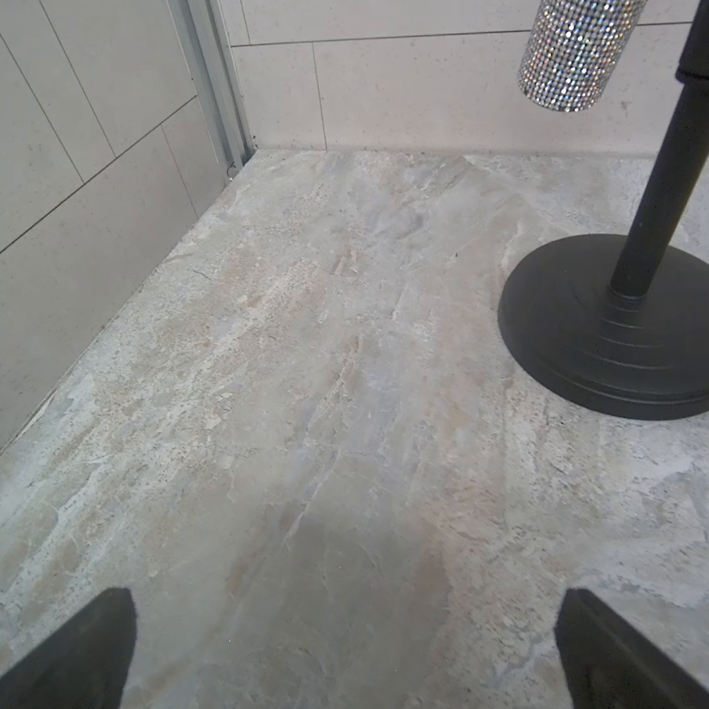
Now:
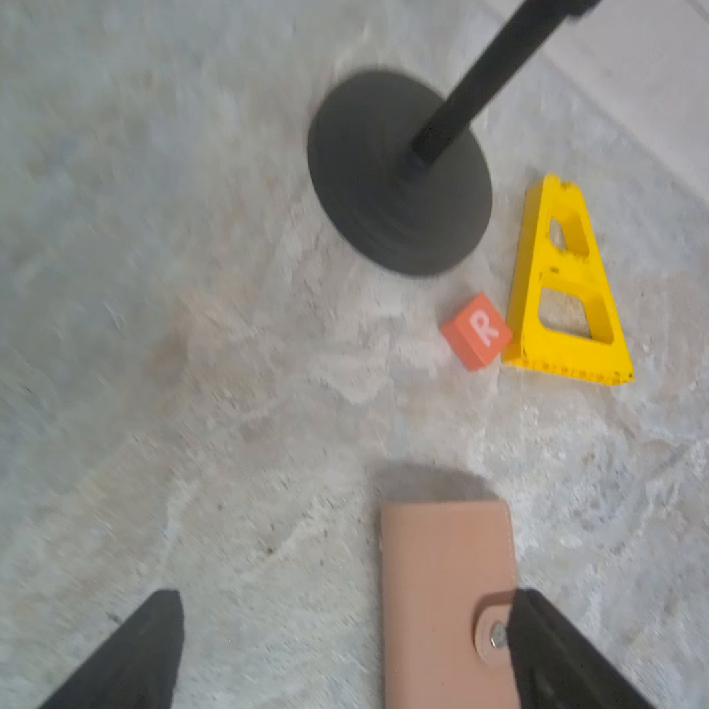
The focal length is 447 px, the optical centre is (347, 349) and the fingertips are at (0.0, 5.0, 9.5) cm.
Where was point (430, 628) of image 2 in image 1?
out of view
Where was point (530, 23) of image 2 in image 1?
[691, 125]
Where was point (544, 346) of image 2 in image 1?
out of view
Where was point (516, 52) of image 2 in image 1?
[693, 153]
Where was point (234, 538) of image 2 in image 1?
out of view
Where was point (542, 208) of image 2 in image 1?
out of view
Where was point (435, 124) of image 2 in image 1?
[630, 257]
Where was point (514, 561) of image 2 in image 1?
out of view
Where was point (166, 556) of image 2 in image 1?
out of view
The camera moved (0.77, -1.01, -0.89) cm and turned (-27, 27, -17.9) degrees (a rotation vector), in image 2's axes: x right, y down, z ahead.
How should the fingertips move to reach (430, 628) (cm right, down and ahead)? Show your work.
Same point in image 1: out of view, so can't triangulate
Depth by eye ≈ 19.2 cm
Right of the camera ≈ 3.6 cm
Down from the camera ≈ 11.2 cm
From the fingertips = (right, down, depth) − fingertips = (3.6, 11.2, 19.2) − (0.0, 5.0, 9.5) = (3.6, 6.2, 9.7) cm
Is that point where the fingertips would close? no
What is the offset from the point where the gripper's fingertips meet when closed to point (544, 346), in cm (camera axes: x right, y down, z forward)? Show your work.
Same point in image 1: out of view, so can't triangulate
Depth by eye ≈ 25.2 cm
Right of the camera = (x − centre x) × depth ÷ focal length = (544 − 347) × 25.2 ÷ 447 = 11.1 cm
Down from the camera = (y − centre y) × depth ÷ focal length = (346 − 349) × 25.2 ÷ 447 = -0.2 cm
From the fingertips = (right, down, depth) − fingertips = (11.1, -0.2, 25.2) − (0.0, 5.0, 9.5) = (11.1, -5.2, 15.7) cm
Is that point where the fingertips would close? no
